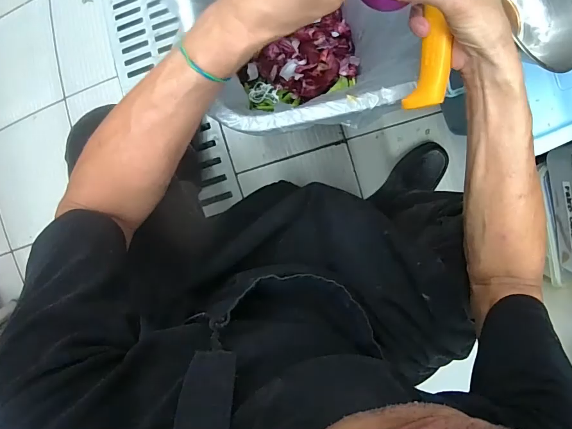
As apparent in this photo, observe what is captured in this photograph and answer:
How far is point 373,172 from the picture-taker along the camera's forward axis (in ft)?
2.880

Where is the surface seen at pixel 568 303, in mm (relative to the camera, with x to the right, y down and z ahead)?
(522, 185, 590)

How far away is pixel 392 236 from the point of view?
19.00 inches

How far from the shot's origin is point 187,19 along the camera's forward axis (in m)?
0.337

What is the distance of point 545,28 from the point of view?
1.284 feet

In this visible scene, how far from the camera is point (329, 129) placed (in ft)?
2.800

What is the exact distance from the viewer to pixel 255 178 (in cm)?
87.3

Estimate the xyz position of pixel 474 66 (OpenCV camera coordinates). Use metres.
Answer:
(0.155, -0.121, 0.282)

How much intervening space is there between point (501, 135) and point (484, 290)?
0.510ft

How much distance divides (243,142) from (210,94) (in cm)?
55.6

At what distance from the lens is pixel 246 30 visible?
10.42 inches

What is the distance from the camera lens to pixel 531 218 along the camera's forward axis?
0.309m

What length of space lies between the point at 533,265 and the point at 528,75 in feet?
0.938

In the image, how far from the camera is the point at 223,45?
0.271 metres

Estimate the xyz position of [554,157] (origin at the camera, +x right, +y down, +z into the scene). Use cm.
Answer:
(44.7, -8.6, 54.3)
